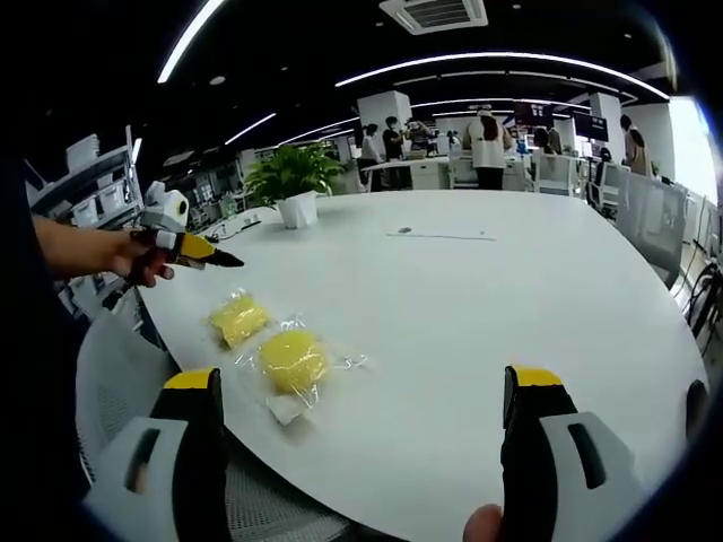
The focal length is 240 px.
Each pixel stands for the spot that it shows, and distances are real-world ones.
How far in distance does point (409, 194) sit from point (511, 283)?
0.830 m

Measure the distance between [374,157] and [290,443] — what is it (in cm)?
422.1

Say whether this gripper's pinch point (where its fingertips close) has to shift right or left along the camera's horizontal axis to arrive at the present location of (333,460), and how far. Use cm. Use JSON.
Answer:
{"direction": "left", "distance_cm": 3.8}

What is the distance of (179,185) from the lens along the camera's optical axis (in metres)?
4.400

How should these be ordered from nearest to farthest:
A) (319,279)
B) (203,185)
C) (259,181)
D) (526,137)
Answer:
1. (319,279)
2. (259,181)
3. (526,137)
4. (203,185)

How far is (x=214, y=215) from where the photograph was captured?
17.292 feet

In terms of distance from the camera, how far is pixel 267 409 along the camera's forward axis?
0.223 m

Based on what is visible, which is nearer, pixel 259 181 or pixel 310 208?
pixel 259 181

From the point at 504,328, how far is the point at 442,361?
0.332ft

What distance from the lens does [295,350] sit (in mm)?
253

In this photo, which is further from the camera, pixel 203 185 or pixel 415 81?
pixel 203 185

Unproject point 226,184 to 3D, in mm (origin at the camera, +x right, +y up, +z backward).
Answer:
(-3682, 2214, -5402)

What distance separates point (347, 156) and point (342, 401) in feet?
21.148

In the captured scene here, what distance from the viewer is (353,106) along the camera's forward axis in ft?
16.992

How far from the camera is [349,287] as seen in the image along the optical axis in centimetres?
43.8

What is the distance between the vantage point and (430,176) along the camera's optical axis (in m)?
2.940

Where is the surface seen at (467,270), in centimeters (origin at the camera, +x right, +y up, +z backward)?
(19.1, -0.7, -40.9)

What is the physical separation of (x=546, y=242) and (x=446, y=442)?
1.642 feet

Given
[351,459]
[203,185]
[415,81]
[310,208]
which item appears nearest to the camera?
[351,459]

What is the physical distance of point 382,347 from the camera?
290 millimetres

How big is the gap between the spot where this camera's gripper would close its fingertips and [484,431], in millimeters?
143

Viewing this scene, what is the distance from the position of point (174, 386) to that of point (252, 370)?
0.242 meters

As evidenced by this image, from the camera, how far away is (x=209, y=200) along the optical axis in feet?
16.830

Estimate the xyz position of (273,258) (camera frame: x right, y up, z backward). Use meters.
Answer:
(-0.256, 0.025, -0.652)

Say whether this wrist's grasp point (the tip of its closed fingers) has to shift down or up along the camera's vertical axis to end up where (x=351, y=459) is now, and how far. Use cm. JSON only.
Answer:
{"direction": "down", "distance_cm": 11.9}

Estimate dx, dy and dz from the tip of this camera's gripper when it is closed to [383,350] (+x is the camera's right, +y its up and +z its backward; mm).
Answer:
(14, -50, -158)
